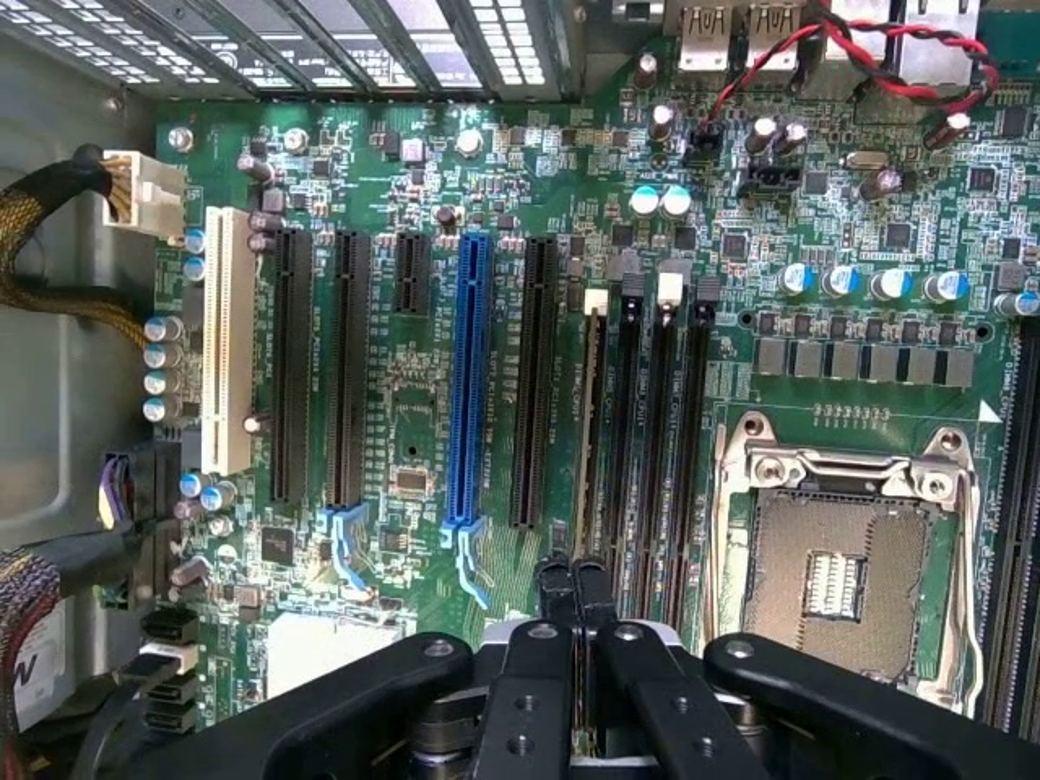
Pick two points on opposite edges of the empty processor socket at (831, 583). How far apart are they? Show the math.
Physical size: about 4.8 cm
Endpoints: (753, 574), (918, 593)
Apparent size = sqrt((918 - 753)^2 + (593 - 574)^2) = 166 px
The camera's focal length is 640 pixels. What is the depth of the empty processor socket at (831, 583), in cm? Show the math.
Depth = focal length * physical size / apparent size = 640 * 4.8 / 166 = 18.5 cm
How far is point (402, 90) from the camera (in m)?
0.199
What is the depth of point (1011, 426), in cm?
18.5
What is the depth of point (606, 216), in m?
0.198
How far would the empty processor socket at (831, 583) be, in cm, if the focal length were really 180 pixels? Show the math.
Depth = focal length * physical size / apparent size = 180 * 4.8 / 166 = 5.2 cm
